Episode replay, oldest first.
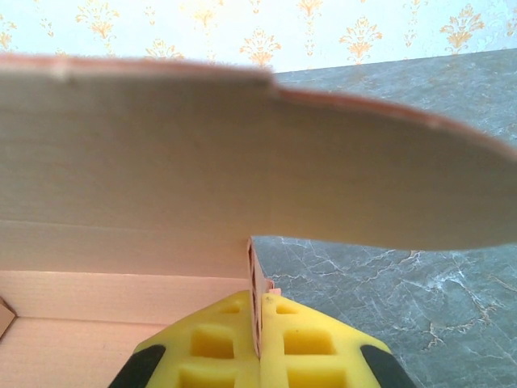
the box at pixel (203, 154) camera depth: 0.05 metres
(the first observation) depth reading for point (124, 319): 0.16 metres
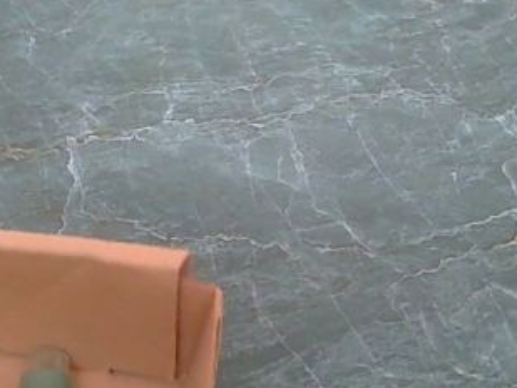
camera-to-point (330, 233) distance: 0.19 metres
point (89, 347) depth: 0.14 metres
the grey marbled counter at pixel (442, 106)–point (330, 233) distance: 0.08 metres
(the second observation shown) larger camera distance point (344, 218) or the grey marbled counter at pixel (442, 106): the grey marbled counter at pixel (442, 106)
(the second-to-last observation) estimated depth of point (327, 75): 0.44 metres
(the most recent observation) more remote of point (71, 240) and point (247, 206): point (247, 206)
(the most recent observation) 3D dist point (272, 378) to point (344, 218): 0.06 metres
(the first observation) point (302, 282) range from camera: 0.19 metres
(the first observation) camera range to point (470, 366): 0.15 metres
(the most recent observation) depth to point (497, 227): 0.20 metres
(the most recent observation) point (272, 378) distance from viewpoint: 0.16 metres
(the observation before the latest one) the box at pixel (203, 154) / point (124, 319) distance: 0.15 metres
